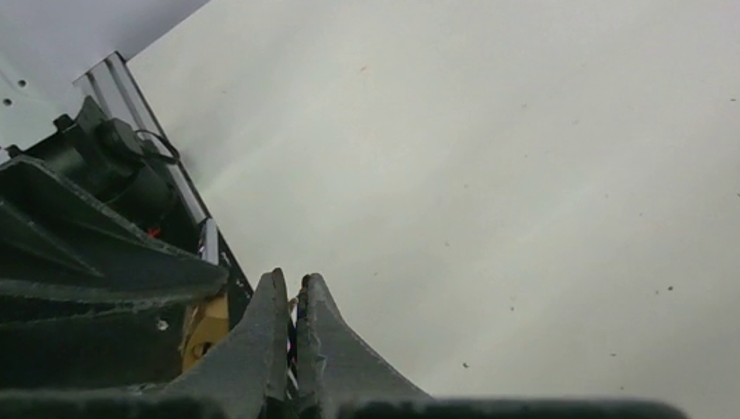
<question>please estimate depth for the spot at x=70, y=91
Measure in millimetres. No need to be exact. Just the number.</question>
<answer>441</answer>
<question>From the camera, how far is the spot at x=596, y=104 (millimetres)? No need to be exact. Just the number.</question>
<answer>491</answer>
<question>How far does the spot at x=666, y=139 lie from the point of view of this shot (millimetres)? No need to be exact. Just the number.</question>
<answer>456</answer>
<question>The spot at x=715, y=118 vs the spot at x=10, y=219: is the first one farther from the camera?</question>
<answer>yes</answer>
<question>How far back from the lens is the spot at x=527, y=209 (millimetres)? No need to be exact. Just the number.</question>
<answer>459</answer>
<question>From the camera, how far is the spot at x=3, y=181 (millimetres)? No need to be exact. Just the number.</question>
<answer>175</answer>
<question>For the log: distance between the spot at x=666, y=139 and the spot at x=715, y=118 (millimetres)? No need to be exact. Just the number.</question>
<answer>35</answer>
